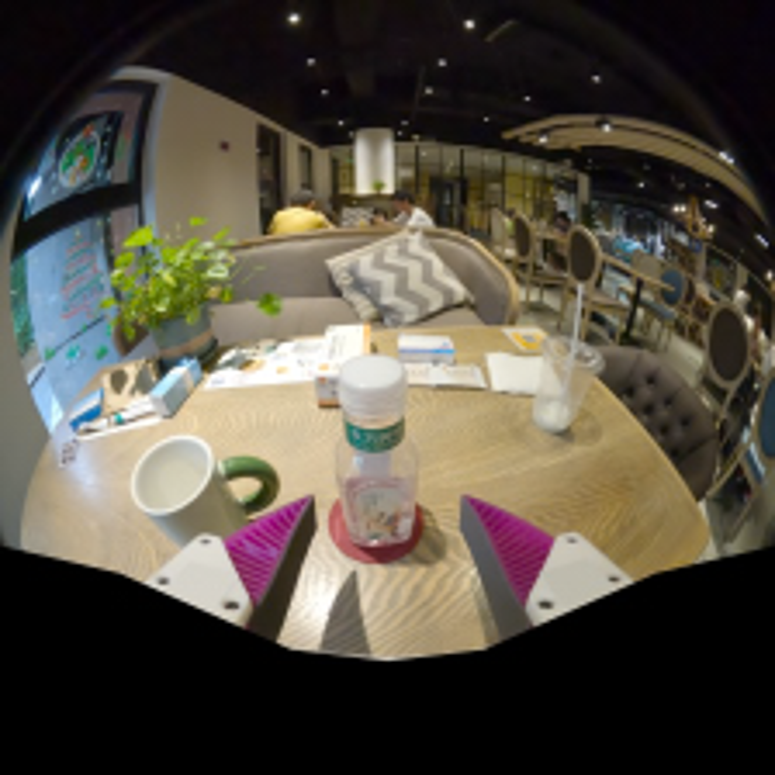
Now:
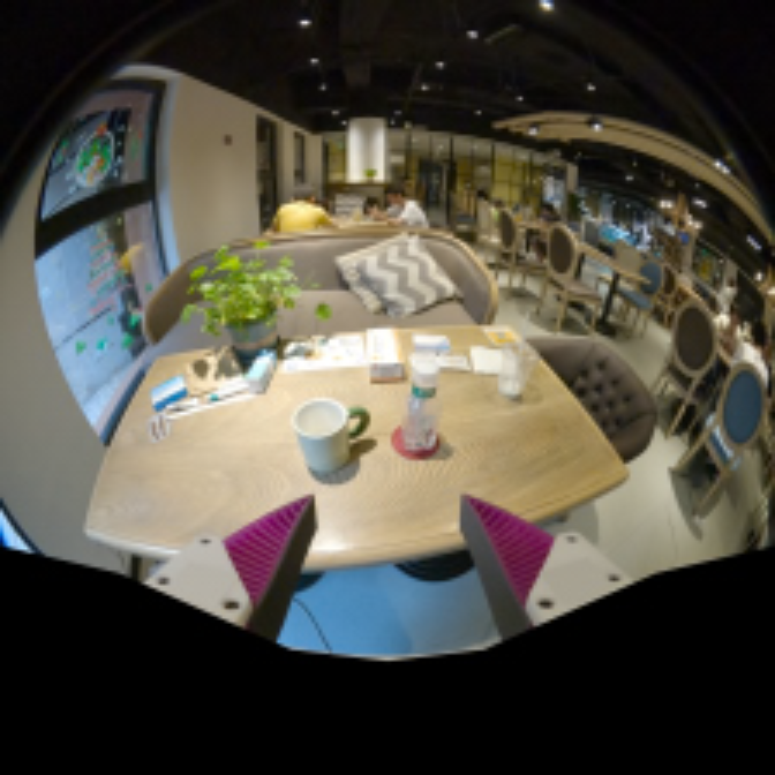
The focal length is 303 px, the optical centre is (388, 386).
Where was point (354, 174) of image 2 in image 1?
[362, 187]
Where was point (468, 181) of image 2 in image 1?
[480, 198]
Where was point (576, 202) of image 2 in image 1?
[589, 213]
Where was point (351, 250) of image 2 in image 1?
[344, 251]
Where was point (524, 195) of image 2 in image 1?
[536, 209]
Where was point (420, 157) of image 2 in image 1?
[430, 174]
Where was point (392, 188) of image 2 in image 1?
[399, 196]
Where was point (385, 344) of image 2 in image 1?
[348, 346]
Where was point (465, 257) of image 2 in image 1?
[478, 256]
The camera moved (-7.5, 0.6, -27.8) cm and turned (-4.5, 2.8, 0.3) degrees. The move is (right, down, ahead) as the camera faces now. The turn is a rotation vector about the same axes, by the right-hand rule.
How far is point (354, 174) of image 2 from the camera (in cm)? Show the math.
Match in image 1: (362, 187)
Lens distortion: too large to triangulate
Depth: about 419.5 cm
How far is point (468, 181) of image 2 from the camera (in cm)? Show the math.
Match in image 1: (480, 198)
Lens distortion: too large to triangulate
Depth: about 509.5 cm
